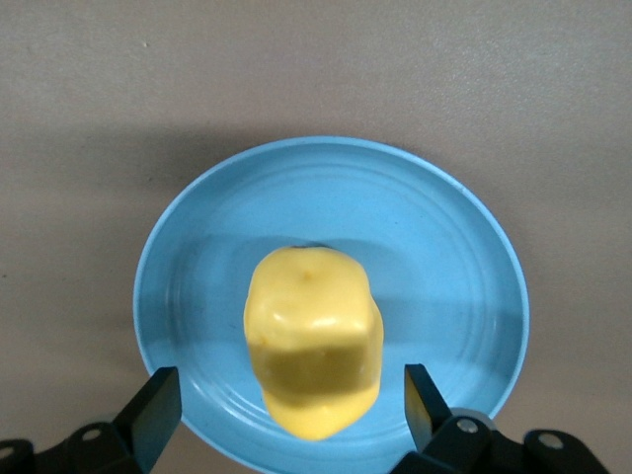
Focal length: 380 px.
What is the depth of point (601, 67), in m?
0.169
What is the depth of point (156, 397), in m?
0.128
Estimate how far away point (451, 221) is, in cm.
18.4
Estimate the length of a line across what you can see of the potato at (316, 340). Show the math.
Physical span ≈ 9.2 cm
Opposite edges: (295, 247), (337, 432)
Span in the image = √((337 - 295)² + (432 - 247)²) = 190 px
